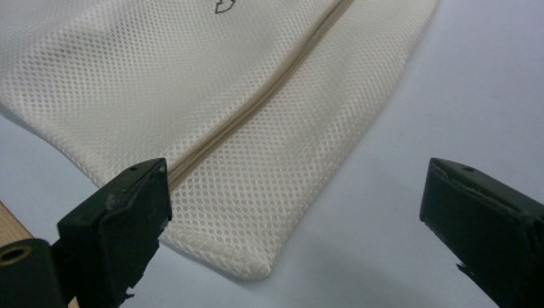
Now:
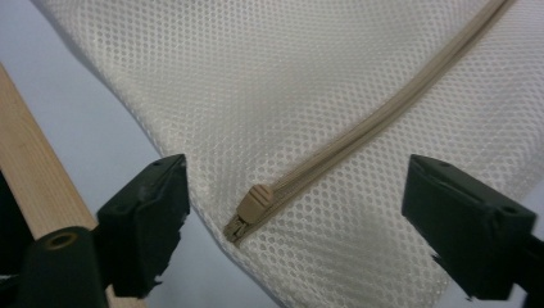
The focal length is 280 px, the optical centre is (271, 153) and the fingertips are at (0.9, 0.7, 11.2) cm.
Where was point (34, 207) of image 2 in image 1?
out of view
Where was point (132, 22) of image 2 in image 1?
[51, 81]
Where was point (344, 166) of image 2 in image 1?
[224, 144]
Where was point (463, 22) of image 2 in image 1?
[304, 33]
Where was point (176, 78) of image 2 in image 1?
[93, 115]
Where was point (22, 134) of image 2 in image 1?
out of view
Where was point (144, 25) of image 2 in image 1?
[62, 81]
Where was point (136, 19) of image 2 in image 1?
[54, 79]
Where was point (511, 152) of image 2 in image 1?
[343, 111]
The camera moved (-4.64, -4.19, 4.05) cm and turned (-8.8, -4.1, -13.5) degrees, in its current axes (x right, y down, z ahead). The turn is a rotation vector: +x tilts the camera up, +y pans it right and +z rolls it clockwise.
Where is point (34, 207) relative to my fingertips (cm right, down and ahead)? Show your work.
Match in image 1: out of view, so can't triangulate
Estimated depth ≈ 13.6 cm
Right of the camera ≈ -11.7 cm
Down from the camera ≈ 2.6 cm
From the fingertips = (right, down, depth) − fingertips = (-11.7, 2.6, 13.6) − (0.9, 0.7, 11.2) = (-12.6, 1.9, 2.4) cm
Between the fingers? no
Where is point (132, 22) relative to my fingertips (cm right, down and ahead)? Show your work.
Match in image 1: (51, 81)
Lens distortion: small
Corrected for the turn = (51, 81) rotated by (8.8, 4.1, 13.5) degrees = (96, -11)
Disparity in x = 96 − 132 = -36 px
Pixels from centre = 96 − 271 = -175 px
Depth = (focal length × move right − pixels from centre × move ahead) ÷ disparity = (280 × (-4.64) − (-175) × 4.05) ÷ (-36) = (-1299.2 − (-708.75)) ÷ (-36) = -590.45 ÷ (-36) = 16.4 cm
Right of the camera = (x − centre x) × depth ÷ focal length = (132 − 271) × 16.4 ÷ 280 = -8.1 cm
Down from the camera = (y − centre y) × depth ÷ focal length = (22 − 153) × 16.4 ÷ 280 = -7.7 cm
From the fingertips = (right, down, depth) − fingertips = (-8.1, -7.7, 16.4) − (0.9, 0.7, 11.2) = (-9.0, -8.4, 5.2) cm
Between the fingers? no
